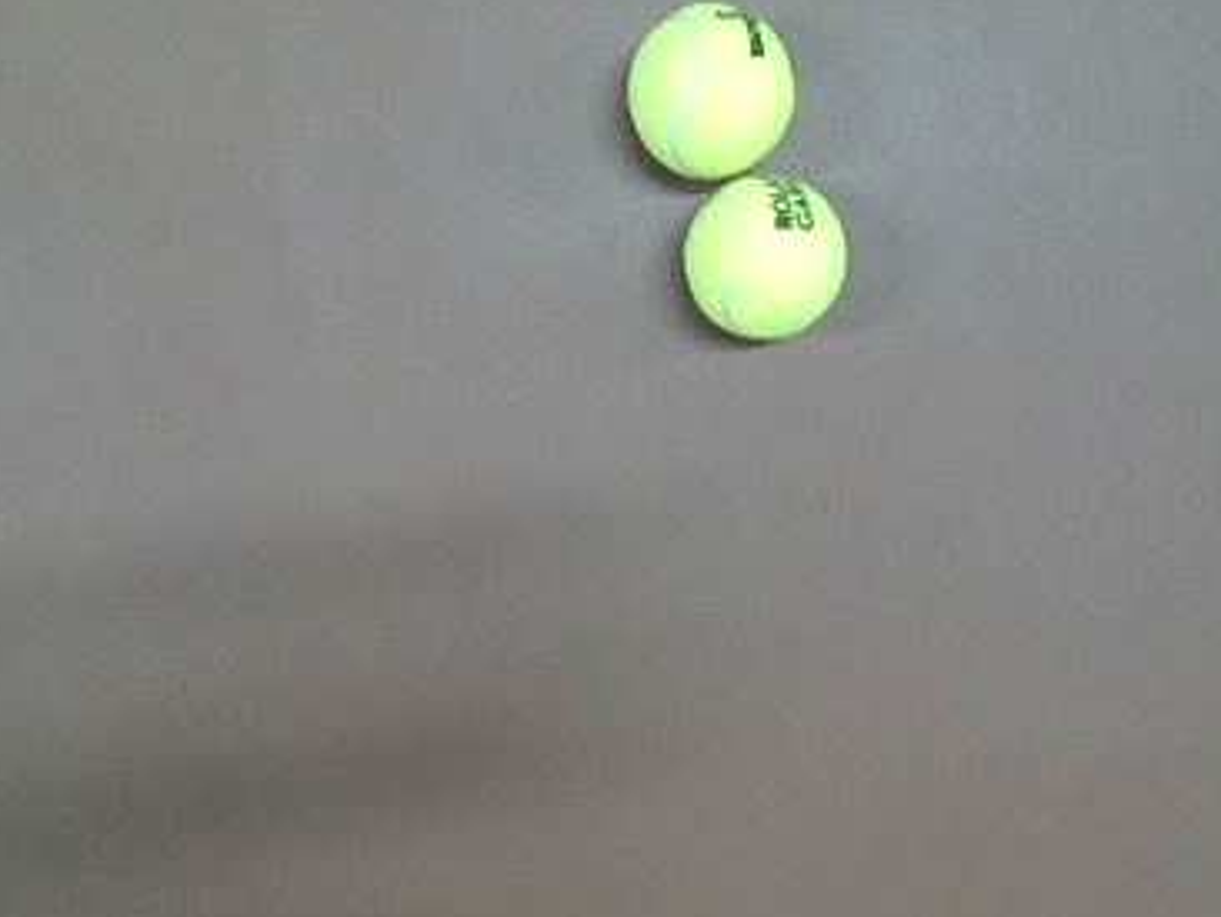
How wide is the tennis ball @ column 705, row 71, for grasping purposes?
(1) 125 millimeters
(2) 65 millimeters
(2) 65 millimeters
